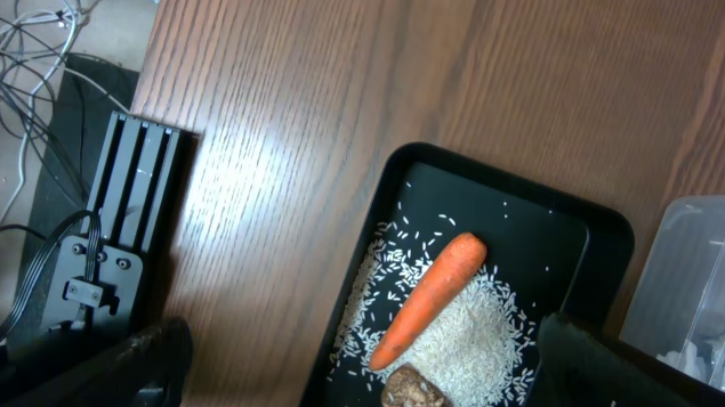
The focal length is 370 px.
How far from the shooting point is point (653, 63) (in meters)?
0.29

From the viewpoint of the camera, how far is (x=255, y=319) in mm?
315

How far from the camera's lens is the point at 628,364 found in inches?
2.57

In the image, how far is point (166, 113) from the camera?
1.007 ft

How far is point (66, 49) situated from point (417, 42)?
1.24 metres

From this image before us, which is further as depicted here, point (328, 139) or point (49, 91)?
point (49, 91)

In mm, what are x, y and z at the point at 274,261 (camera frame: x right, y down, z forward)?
(-74, 49, 312)

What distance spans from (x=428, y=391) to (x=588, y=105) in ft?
0.85

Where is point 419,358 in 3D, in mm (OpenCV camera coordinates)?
(46, 126, 299)

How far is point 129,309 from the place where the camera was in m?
0.28

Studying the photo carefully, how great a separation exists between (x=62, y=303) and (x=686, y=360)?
17.28 inches

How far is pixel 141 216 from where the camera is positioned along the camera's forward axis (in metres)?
0.28

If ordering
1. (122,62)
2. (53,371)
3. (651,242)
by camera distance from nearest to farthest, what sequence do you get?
1. (53,371)
2. (651,242)
3. (122,62)

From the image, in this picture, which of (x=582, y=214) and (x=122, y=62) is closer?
(x=582, y=214)

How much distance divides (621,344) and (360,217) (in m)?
0.24

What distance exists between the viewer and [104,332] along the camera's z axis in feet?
0.92

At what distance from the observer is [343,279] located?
31.1 centimetres

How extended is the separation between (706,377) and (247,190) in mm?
341

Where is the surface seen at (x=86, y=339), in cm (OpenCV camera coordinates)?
(-21.0, 10.3, 28.1)

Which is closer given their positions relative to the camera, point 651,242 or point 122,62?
point 651,242

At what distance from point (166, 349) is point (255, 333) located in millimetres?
249

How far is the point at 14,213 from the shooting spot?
43.46 inches

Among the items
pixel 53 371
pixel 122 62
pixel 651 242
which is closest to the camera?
pixel 53 371
